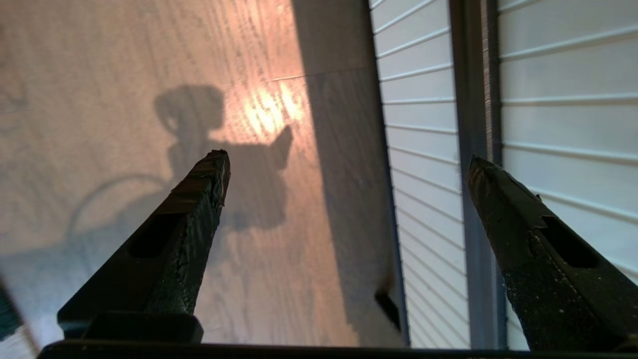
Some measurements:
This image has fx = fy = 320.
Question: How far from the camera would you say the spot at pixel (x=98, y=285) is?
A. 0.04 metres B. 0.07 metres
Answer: B

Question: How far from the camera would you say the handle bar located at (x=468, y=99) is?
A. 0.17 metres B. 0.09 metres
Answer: A

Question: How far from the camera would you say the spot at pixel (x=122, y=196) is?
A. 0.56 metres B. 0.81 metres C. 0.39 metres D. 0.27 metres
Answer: C

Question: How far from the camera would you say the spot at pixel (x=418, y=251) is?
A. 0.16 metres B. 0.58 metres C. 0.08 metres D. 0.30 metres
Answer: D

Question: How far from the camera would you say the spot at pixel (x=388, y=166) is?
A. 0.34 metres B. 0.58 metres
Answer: A

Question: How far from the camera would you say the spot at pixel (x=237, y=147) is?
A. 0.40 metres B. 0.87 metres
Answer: A

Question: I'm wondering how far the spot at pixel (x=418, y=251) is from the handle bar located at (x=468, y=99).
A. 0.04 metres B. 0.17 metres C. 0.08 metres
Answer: B

